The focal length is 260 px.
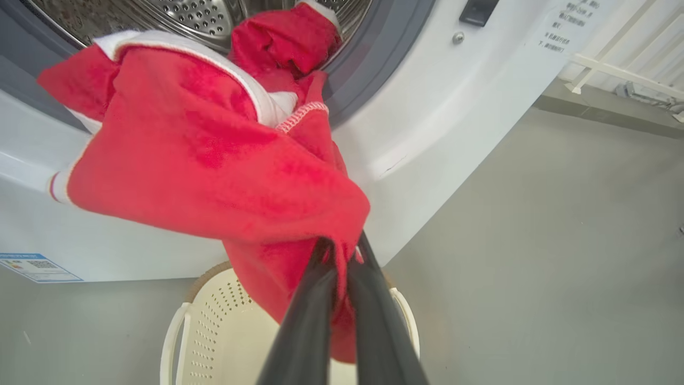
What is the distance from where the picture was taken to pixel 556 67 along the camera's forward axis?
0.694 ft

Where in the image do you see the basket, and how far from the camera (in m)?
(214,331), 0.419 m

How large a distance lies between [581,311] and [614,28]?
135.9 centimetres

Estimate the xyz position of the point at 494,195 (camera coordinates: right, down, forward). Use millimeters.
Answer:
(491, -40, 842)

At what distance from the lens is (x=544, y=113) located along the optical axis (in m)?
1.328

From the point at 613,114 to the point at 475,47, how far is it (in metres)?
1.853

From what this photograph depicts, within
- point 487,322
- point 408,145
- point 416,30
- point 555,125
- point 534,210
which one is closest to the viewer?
point 416,30

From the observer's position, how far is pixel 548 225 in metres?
0.819

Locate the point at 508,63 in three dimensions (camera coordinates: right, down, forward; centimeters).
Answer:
(13.2, -11.5, 20.2)

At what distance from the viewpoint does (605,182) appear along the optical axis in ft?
3.523

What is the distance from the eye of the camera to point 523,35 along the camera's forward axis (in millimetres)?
184

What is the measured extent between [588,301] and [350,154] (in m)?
0.823

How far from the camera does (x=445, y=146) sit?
0.897 feet

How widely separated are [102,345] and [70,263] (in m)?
0.144

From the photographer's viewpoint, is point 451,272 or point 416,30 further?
point 451,272

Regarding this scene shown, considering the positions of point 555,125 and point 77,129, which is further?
point 555,125

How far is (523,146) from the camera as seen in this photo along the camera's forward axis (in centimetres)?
107.6

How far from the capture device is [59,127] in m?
0.204

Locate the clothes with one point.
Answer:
(224, 177)
